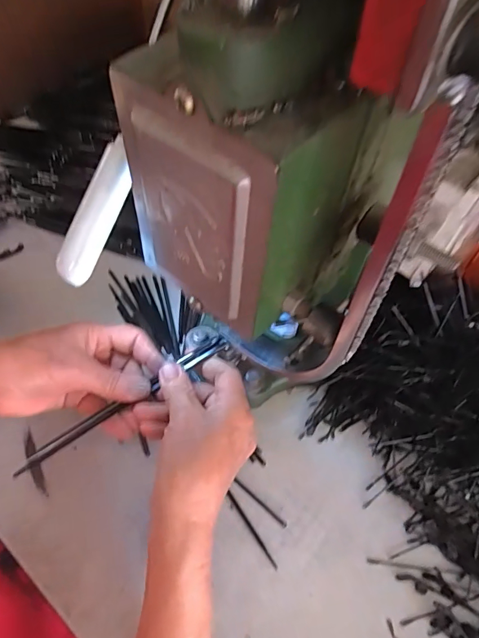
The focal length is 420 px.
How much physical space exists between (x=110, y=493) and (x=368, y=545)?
0.21 meters

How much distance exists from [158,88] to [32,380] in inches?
8.14

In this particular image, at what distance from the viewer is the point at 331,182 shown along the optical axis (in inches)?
7.27

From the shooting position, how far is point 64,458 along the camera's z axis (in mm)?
337

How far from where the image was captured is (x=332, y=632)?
283 mm

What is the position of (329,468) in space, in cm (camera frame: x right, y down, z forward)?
(7.6, 12.8, 34.7)

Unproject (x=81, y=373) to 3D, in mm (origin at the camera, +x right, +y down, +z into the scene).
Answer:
(-113, 40, 291)

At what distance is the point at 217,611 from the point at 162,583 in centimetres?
9.3

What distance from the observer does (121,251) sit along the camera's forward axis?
0.47 m

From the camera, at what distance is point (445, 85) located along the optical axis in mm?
110

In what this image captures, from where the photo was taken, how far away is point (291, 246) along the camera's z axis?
200 mm

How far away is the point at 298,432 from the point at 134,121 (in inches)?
10.89

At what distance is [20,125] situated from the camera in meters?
0.58

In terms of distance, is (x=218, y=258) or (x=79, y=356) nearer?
(x=218, y=258)

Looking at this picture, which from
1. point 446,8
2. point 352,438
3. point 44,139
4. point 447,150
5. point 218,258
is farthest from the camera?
point 44,139

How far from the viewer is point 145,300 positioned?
438mm

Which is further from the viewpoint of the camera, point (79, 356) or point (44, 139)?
point (44, 139)

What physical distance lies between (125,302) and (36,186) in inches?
7.80

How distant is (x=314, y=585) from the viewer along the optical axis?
0.978ft

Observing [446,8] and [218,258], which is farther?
[218,258]

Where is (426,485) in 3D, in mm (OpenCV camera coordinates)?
(152, 137, 336)

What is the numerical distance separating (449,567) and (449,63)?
1.125 ft

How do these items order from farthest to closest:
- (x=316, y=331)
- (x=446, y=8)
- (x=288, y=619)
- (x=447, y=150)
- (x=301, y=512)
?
(x=301, y=512) > (x=288, y=619) > (x=316, y=331) > (x=447, y=150) > (x=446, y=8)
